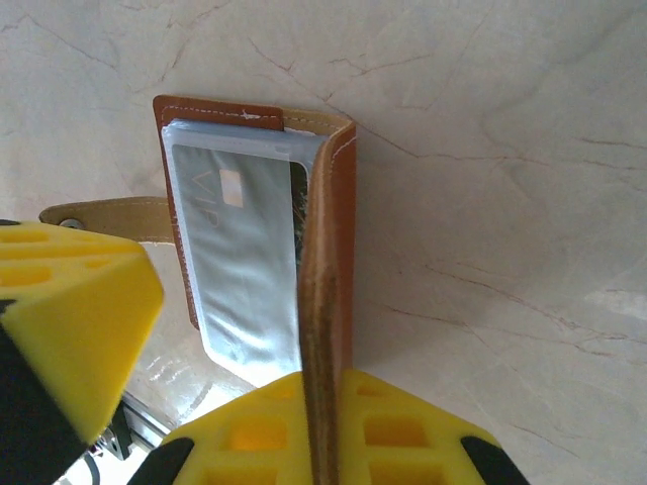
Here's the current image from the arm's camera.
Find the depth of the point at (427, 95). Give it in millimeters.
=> approximately 95 mm
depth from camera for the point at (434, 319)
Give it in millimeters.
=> approximately 120 mm
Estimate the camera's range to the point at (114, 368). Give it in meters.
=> approximately 0.09 m
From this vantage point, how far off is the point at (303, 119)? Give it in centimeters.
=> approximately 11 cm
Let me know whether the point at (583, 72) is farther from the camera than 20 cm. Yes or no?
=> no
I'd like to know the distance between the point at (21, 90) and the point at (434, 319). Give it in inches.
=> approximately 9 in
